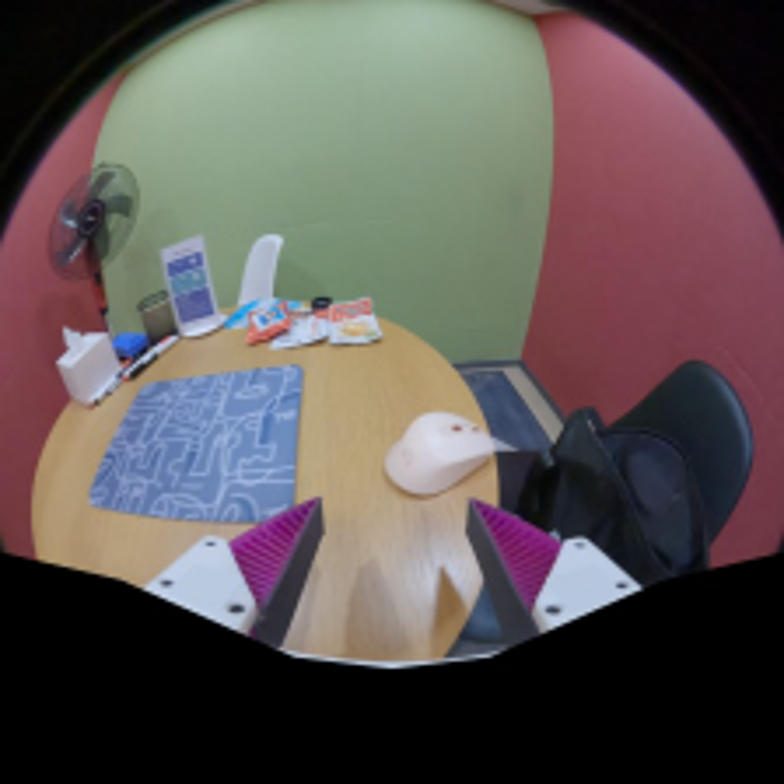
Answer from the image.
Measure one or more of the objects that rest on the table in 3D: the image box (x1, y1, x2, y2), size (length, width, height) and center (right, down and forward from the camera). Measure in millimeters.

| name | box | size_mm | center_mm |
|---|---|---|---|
| white cap | [385, 413, 494, 497] | [104, 57, 46] | [48, 59, 286] |

